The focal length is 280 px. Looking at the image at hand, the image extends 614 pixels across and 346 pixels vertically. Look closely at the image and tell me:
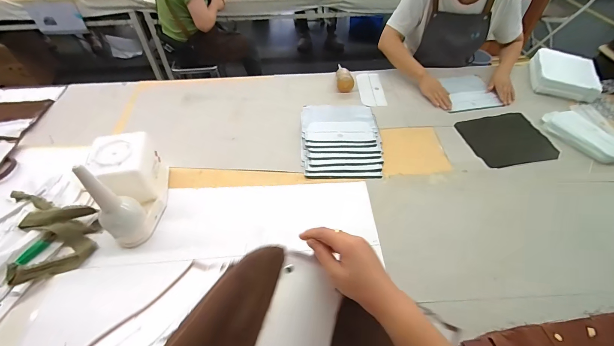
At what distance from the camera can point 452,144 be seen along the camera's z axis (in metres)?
0.983

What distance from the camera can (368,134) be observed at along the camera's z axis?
964 mm

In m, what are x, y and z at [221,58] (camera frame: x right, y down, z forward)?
(-0.606, -0.817, 2.019)

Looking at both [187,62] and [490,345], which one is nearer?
[490,345]

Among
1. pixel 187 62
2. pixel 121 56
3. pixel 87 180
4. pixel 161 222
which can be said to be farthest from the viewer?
pixel 121 56

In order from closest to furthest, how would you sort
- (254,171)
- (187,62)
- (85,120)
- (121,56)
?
1. (254,171)
2. (85,120)
3. (187,62)
4. (121,56)

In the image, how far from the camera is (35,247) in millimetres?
680

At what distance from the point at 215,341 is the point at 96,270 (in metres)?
0.554

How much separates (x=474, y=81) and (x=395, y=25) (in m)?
0.400

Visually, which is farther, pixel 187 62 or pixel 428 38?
pixel 187 62

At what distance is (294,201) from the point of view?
81.8 centimetres

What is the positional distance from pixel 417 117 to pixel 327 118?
349mm

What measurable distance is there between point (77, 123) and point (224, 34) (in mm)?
1202

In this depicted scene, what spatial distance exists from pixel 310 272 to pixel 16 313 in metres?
0.694

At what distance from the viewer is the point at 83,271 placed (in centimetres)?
67.2

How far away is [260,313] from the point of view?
34.6 centimetres

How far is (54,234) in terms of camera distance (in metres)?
0.704

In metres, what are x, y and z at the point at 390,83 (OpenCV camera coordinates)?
(0.349, -0.376, 1.187)

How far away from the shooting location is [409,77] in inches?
46.68

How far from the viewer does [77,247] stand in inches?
27.85

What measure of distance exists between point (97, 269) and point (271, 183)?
0.476m

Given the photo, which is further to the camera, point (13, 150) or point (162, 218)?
point (13, 150)

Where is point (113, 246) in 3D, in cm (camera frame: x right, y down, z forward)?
(-48.3, 18.4, 70.9)
